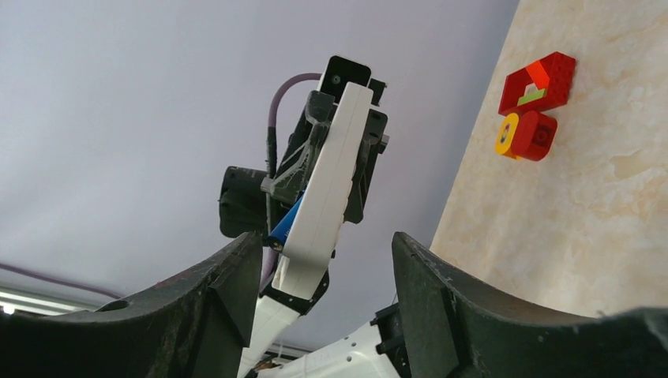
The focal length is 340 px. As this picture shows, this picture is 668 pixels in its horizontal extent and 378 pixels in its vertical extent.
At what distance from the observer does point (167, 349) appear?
0.064 m

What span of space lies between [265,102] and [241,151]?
108mm

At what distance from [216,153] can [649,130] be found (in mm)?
634

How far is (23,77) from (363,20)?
0.623 meters

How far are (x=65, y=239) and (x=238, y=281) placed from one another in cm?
74.4

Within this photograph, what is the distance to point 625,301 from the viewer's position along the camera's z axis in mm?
312

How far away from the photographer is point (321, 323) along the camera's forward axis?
759mm

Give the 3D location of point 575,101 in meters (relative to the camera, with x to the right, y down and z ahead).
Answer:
(0.309, -0.113, 0.434)

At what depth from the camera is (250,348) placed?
397mm

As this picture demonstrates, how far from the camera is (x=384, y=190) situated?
721 mm

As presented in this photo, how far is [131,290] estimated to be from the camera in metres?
0.693

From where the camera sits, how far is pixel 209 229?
2.262ft

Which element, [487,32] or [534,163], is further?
[487,32]

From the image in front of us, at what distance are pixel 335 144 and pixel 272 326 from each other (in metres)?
0.274

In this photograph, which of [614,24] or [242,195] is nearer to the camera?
[242,195]

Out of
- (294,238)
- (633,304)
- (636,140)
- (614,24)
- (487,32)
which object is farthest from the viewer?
(487,32)

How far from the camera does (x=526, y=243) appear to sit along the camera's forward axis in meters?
0.448

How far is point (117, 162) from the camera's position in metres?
0.646

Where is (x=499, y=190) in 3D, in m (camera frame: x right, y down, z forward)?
(0.257, 0.002, 0.530)

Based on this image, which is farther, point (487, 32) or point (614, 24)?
point (487, 32)

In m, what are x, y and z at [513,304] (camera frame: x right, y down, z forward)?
(0.040, 0.026, 0.075)

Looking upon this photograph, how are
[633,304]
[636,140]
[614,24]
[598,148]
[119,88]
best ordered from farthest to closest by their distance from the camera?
[119,88] → [614,24] → [598,148] → [636,140] → [633,304]

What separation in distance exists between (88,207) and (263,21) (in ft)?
1.603
